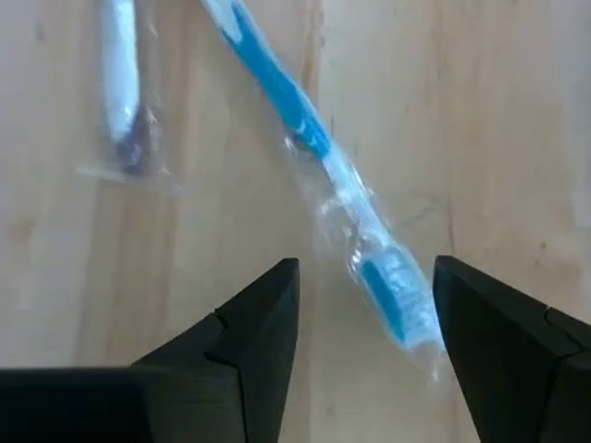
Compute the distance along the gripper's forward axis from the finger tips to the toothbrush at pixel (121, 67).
52 millimeters

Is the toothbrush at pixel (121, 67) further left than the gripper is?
Yes

